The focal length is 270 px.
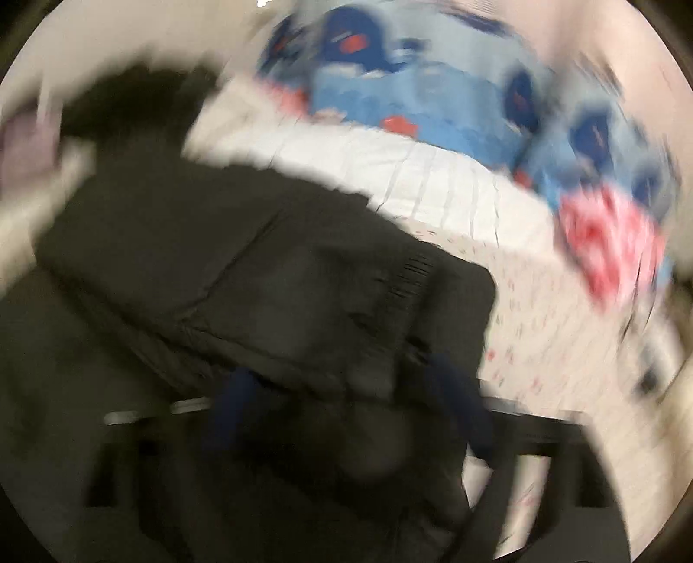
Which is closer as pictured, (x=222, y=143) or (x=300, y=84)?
(x=222, y=143)

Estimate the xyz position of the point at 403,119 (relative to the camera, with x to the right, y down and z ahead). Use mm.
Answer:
(163, -447, 621)

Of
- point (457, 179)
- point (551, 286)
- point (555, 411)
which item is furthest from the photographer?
point (457, 179)

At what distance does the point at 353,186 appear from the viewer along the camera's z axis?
464 millimetres

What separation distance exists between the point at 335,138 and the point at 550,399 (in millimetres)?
678

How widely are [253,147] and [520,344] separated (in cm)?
61.5

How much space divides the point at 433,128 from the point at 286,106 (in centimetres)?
43.0

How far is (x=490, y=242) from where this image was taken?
433 mm

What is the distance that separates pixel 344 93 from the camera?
1.994ft

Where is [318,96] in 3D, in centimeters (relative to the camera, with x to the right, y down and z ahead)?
(-7.1, -52.2, 61.8)

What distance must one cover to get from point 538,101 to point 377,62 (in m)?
0.512

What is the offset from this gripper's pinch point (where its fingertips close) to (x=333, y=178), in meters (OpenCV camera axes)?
(-0.022, -0.231, 0.344)

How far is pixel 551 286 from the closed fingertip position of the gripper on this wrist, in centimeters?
44.8

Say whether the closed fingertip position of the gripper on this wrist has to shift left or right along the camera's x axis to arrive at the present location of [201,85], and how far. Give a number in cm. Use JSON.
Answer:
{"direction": "left", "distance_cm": 33.7}

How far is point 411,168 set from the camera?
51.8 cm

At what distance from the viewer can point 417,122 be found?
61.9cm

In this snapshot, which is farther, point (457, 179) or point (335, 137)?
point (335, 137)

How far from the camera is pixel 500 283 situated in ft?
1.193

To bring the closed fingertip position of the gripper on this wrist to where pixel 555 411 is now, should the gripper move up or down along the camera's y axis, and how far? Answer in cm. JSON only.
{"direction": "down", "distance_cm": 11.6}

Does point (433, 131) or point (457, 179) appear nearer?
point (457, 179)

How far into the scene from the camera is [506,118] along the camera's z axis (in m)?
0.542

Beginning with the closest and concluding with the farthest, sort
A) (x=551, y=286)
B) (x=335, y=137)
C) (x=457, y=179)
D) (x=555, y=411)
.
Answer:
(x=555, y=411)
(x=551, y=286)
(x=457, y=179)
(x=335, y=137)

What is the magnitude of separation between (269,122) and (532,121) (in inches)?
31.13

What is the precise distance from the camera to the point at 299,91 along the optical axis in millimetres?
693

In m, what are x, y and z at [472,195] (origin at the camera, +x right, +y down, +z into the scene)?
(0.260, -0.178, 0.479)

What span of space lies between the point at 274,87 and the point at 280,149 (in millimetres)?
392

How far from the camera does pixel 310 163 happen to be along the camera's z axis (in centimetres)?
50.0
